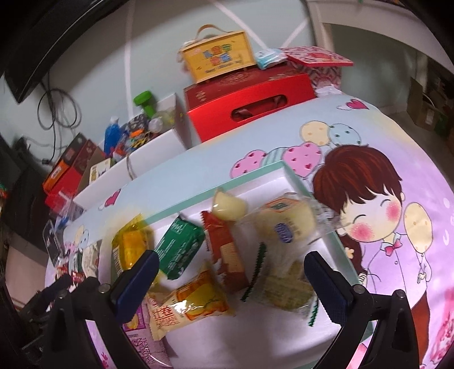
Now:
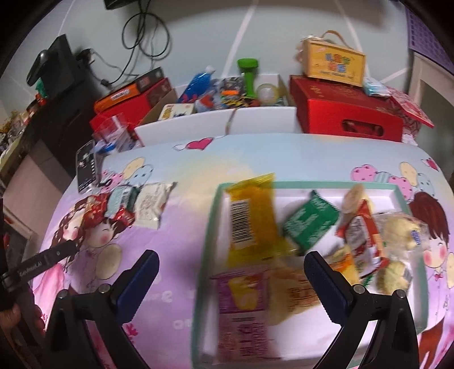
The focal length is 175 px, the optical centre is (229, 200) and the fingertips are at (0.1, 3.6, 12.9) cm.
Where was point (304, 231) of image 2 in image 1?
[163, 259]
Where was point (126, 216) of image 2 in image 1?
[78, 276]
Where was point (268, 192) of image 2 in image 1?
[143, 230]
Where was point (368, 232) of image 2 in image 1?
[211, 246]
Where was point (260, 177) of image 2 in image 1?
[132, 221]
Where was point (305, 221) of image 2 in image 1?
[165, 249]
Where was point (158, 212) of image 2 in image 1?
[94, 267]
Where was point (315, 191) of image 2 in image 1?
[180, 214]
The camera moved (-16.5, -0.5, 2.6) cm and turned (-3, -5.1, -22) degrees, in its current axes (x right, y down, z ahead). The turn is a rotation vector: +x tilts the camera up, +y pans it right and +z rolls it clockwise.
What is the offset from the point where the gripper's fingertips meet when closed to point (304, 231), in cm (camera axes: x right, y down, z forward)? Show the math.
Same point in image 1: (163, 259)
Lens distortion: too large to triangulate
Estimated depth ≈ 18.0 cm
Right of the camera ≈ 8.2 cm
Down from the camera ≈ 3.4 cm
Offset = (right, down, depth) − fingertips = (8.2, 3.4, 18.0) − (0.1, 3.6, 12.9) = (8.1, -0.2, 5.1) cm
Would closing now pinch that exact spot? no
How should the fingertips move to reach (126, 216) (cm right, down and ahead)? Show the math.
Same point in image 1: (78, 276)
Lens distortion: too large to triangulate
Estimated depth ≈ 24.0 cm
Right of the camera ≈ -16.4 cm
Down from the camera ≈ 2.5 cm
Offset = (right, down, depth) − fingertips = (-16.4, 2.5, 24.0) − (0.1, 3.6, 12.9) = (-16.5, -1.1, 11.1) cm
Would closing now pinch that exact spot? no
